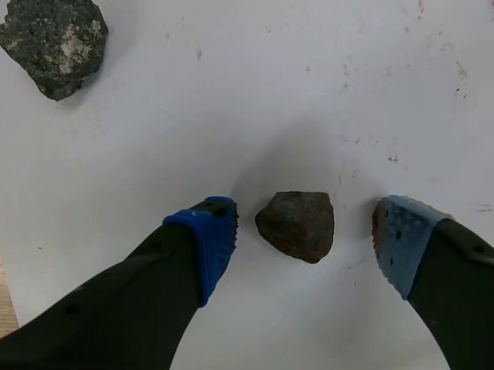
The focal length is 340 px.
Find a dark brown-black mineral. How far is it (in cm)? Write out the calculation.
Position in the image: (296, 222)
Endpoints: (256, 225), (333, 228)
Span in the image = √((333 − 256)² + (228 − 225)²) = 77 px
Physical span ≈ 2.5 cm
Depth = focal length × physical span / span in the image = 340 × 2.5 / 77 = 11.0 cm
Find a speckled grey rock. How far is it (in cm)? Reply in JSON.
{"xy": [55, 34], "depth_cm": 8.4}
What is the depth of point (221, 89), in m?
0.103
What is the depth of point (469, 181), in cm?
11.1
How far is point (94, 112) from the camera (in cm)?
10.8
